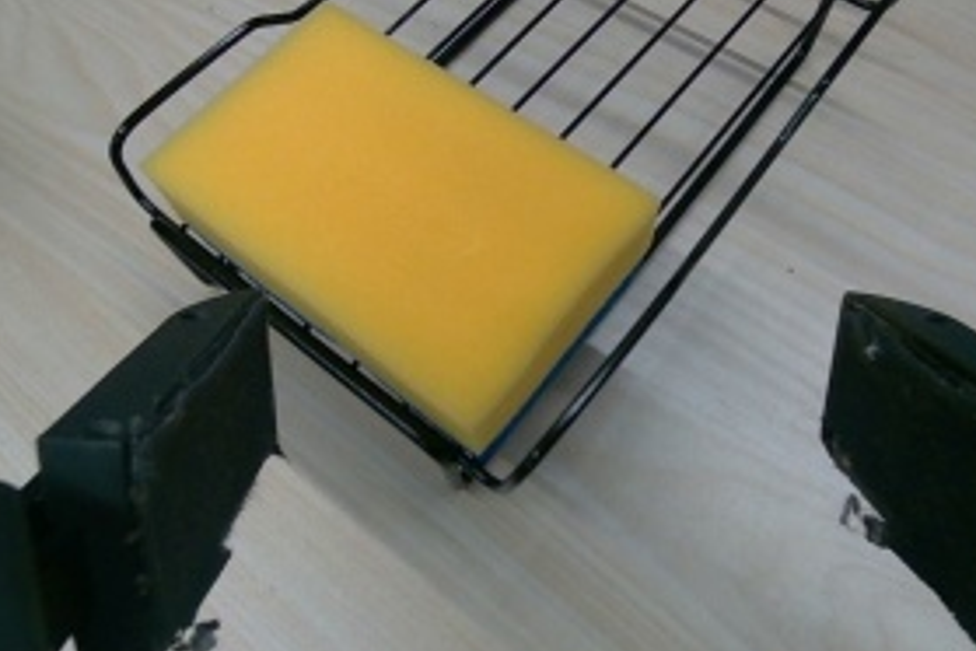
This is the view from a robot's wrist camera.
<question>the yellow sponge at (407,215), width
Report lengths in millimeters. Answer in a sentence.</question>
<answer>The yellow sponge at (407,215) is approximately 71 mm in width.</answer>
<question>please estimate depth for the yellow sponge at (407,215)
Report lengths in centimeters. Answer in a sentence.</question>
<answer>The yellow sponge at (407,215) sits 17.9 cm from the camera.</answer>
